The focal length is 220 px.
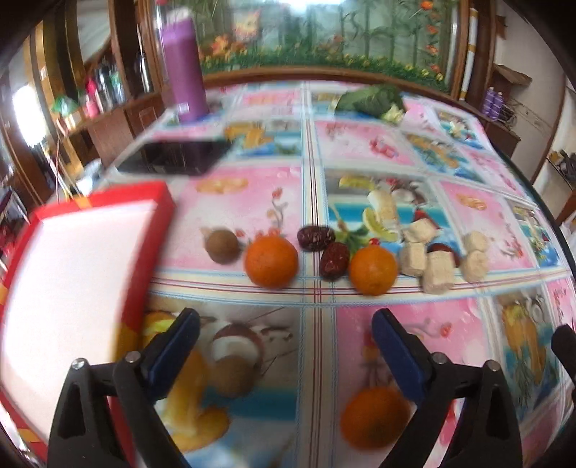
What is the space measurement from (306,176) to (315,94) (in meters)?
0.300

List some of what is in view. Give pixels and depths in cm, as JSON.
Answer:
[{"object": "tablecloth", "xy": [252, 202], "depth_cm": 18.8}]

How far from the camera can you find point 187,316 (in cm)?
9.4

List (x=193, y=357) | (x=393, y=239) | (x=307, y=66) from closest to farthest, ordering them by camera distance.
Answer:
(x=193, y=357)
(x=393, y=239)
(x=307, y=66)

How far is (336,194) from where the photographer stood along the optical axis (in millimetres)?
191

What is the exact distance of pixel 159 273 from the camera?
14.7 centimetres

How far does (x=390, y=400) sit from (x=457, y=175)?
28.9 centimetres

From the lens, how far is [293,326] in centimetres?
12.4

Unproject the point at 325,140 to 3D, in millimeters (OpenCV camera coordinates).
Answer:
(53, -139, 258)

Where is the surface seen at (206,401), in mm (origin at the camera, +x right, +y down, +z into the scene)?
(-43, 85, 96)

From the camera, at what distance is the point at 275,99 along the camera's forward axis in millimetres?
374

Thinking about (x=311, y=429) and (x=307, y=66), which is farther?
(x=307, y=66)

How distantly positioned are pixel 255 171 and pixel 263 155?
0.113 feet

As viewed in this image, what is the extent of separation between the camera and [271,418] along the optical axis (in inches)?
3.59

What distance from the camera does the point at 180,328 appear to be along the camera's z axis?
8.6cm

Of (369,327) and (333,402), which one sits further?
(369,327)

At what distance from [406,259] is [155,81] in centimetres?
148.8

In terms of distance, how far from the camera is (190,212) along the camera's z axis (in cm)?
18.5
